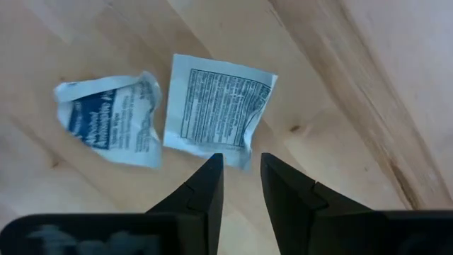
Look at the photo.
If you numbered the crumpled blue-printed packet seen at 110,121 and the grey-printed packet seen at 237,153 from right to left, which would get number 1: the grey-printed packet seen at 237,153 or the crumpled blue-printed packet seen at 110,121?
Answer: the grey-printed packet
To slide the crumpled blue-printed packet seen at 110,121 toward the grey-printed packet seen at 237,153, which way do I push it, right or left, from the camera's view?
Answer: right
